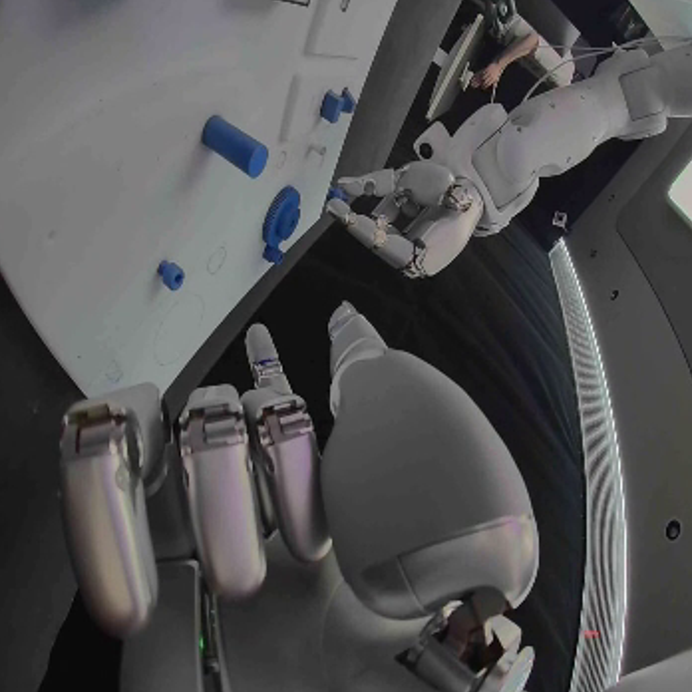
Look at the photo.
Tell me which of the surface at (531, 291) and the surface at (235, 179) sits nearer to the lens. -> surface at (235, 179)
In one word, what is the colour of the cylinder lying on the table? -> Blue
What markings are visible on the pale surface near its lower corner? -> Faint hand-drawn outlines, some of them rounded, are visible there.
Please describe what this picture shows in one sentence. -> A metallic robotic hand is seen up close beside a white surface holding several plastic parts, with a second robotic arm and a partly visible person in the background.
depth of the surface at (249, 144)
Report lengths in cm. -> 12
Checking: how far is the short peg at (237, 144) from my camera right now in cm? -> 12
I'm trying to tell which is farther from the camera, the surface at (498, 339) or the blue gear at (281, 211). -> surface at (498, 339)
